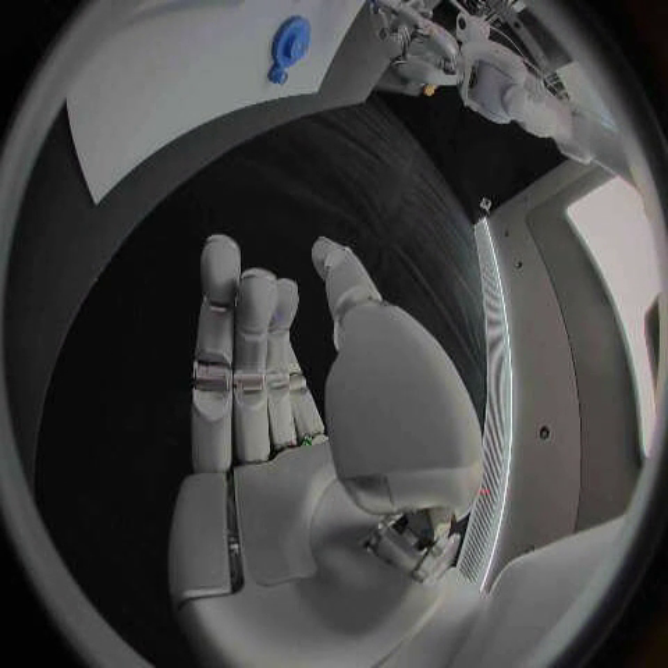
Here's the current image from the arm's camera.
1. If I'm looking through this camera, how far away is the spot at x=390, y=233?
1.078 metres
2. I need to know if the spot at x=297, y=244 is closer than 0.5 metres to the camera. Reply YES or NO.
NO
3. From the camera, how far is the spot at x=362, y=215?
0.978 metres
4. Estimate depth: the spot at x=391, y=244.
1.065 metres
5. Give me the depth of the spot at x=281, y=198.
0.729 metres
6. Is the spot at x=322, y=215 in excess of 2 metres from the lens? Reply YES or NO.
NO
7. I need to know if the spot at x=408, y=259 is closer than 2 metres to the camera. Reply YES or NO.
YES
